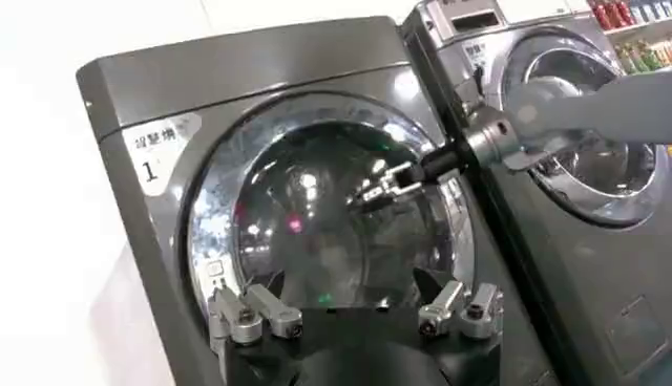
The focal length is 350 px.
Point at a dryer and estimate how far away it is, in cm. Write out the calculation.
Position in the image: (250, 122)
Opposite edges: (127, 231), (441, 130)
Apparent size = sqrt((441 - 127)**2 + (231 - 130)**2) = 330 px
Real size ~ 65.7 cm
Distance = focal length * real size / apparent size = 350 * 65.7 / 330 = 69.7 cm
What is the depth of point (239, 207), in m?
0.611
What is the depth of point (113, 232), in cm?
127.6
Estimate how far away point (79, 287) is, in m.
1.201
